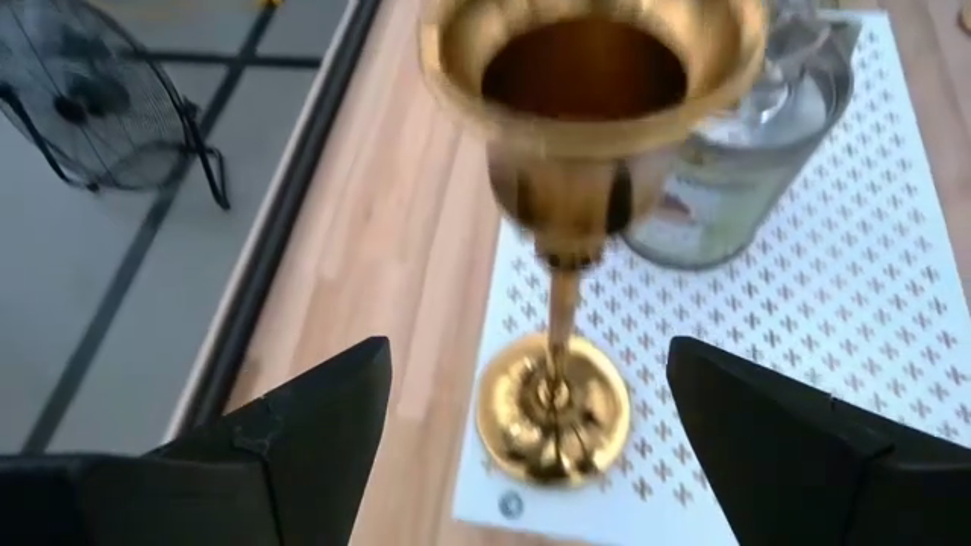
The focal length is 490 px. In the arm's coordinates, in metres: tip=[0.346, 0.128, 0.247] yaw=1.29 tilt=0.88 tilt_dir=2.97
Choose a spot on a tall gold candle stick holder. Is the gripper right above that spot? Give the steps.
Tall gold candle stick holder: pixel (554, 408)
Spot straight below the gripper: (550, 454)
Error right in the picture ≈ 0.003 m
Error up in the picture ≈ 0.015 m
Picture right, in the arm's axes = (cos(yaw), sin(yaw)) = (cos(1.29), sin(1.29)) = (0.277, 0.961)
Picture up, in the arm's axes = (-sin(yaw), cos(yaw)) = (-0.961, 0.277)
Move = error right × picture right + error up × picture up = 0.003 × (0.277, 0.961) + 0.015 × (-0.961, 0.277) = (-0.014, 0.007) m
New position = tip + move = (0.346, 0.128) + (-0.014, 0.007) = (0.332, 0.135) m
Length of the move = √((-0.014)² + 0.007²) = 0.016 m
Lined up (within 0.02 m)? 0.016 < 0.02, so yes
